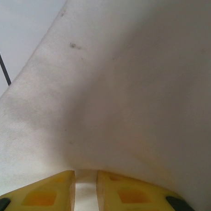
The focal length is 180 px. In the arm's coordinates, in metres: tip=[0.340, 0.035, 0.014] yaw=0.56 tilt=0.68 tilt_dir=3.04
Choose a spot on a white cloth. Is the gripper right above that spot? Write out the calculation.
White cloth: at (120, 91)
Spot straight below the gripper: (97, 171)
Offset right in the image: about 0.015 m
Offset up in the image: about 0.044 m
Image right, in the arm's axes = (cos(yaw), sin(yaw)) = (cos(0.56), sin(0.56)) = (0.847, 0.531)
Image up, in the arm's axes = (-sin(yaw), cos(yaw)) = (-0.531, 0.847)
Move = offset right * image right + offset up * image up = 0.015 * (0.847, 0.531) + 0.044 * (-0.531, 0.847) = (-0.011, 0.045) m
Target = tip + move = (0.340, 0.035) + (-0.011, 0.045) = (0.329, 0.080) m
Distance to move = sqrt((-0.011)^2 + 0.045^2) = 0.046 m
Lined up (within 0.02 m)? 0.046 >= 0.02, so no
